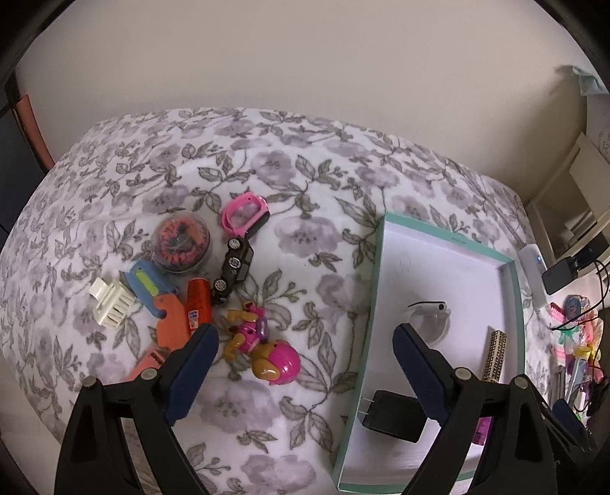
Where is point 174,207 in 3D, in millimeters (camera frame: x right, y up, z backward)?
(-176, 74, -279)

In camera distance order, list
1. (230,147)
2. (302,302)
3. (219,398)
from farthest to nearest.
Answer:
(230,147)
(302,302)
(219,398)

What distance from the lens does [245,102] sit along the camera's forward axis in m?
0.418

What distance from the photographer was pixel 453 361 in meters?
0.206

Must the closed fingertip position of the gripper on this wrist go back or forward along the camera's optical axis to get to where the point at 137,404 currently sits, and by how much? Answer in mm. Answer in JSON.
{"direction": "back", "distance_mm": 80}

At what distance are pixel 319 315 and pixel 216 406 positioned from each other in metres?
0.135

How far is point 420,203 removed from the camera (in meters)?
0.315

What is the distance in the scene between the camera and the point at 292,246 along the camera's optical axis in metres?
0.263

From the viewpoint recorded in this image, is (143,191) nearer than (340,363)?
No

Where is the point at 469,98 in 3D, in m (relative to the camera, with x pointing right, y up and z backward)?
(0.327, 0.323, -0.288)

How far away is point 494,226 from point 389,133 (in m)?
0.279

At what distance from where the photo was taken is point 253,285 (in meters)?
0.237

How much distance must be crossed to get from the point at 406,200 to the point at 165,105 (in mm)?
611

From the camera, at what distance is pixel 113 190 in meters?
0.292

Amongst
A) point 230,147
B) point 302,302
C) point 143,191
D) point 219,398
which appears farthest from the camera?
point 230,147

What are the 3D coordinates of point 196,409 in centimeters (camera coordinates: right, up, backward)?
(-10.1, -13.9, -17.2)

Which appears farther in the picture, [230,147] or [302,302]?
[230,147]

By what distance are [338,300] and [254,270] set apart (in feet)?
0.304

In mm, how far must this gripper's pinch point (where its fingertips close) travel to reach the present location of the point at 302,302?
103

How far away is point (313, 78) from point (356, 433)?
0.548m

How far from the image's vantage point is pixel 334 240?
0.271 metres

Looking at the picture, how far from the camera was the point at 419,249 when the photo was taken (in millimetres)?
272

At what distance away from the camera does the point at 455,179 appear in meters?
0.361

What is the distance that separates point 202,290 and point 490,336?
1.129 feet

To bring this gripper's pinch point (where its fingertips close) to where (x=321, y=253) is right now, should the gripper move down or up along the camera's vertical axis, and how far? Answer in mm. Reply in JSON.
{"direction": "up", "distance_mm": 44}

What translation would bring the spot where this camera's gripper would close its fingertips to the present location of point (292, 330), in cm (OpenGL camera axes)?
(-1.0, -3.1, -8.8)

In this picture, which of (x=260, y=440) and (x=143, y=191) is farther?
(x=143, y=191)
